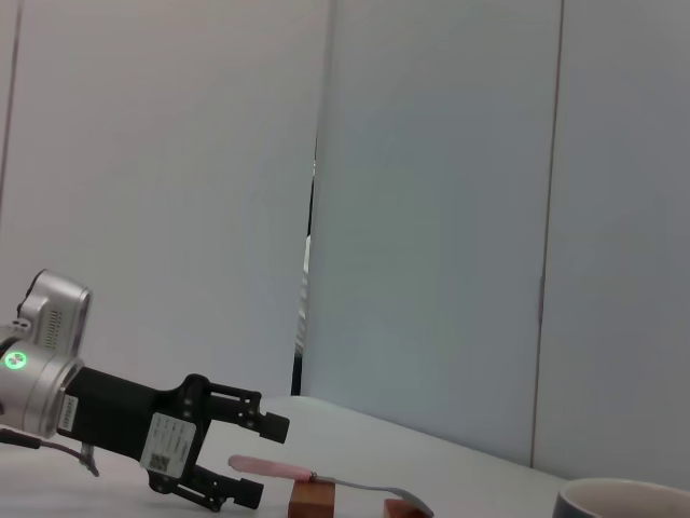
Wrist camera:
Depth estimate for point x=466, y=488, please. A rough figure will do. 23in.
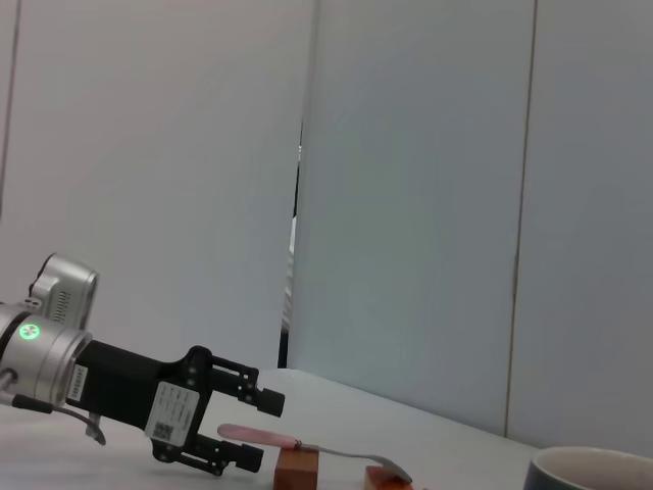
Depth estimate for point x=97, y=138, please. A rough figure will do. 30in.
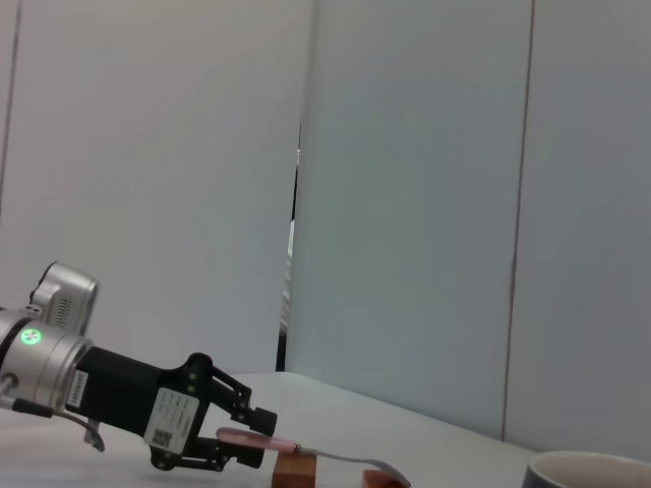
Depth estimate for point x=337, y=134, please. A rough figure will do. 36in.
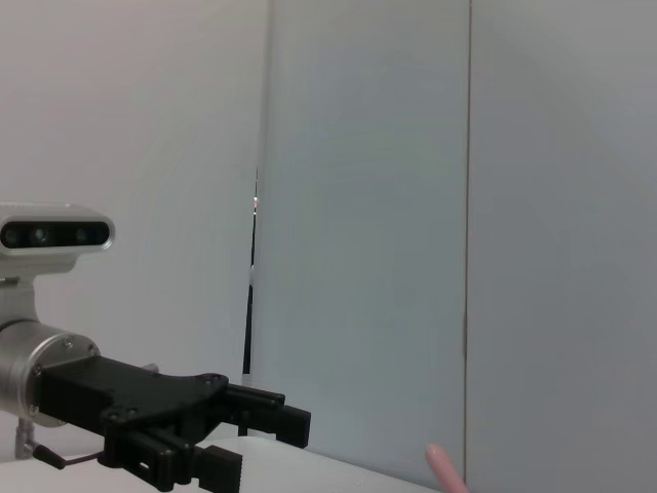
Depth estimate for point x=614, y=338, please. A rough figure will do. 23in.
